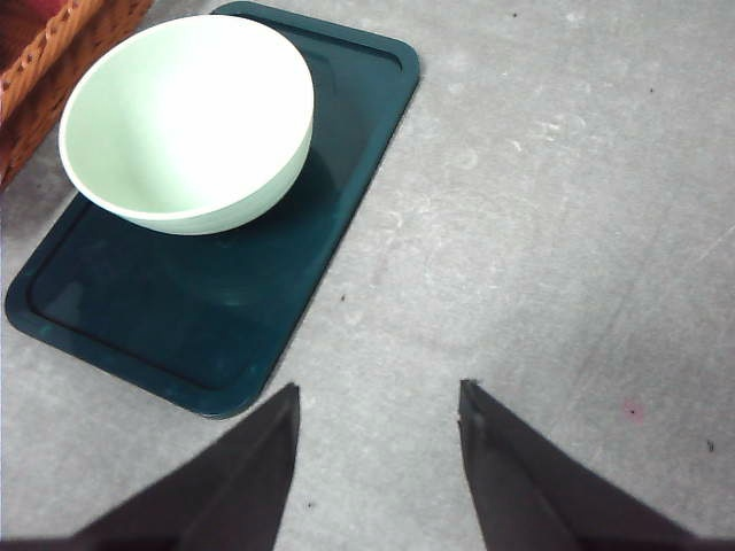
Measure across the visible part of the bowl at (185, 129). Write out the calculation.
True size ≈ 12.5 cm
Edges: (60, 124), (311, 124)
Apparent size = 311 − 60 = 251 px
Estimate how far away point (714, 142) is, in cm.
31.8
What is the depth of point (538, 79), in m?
0.347
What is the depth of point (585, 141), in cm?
32.4
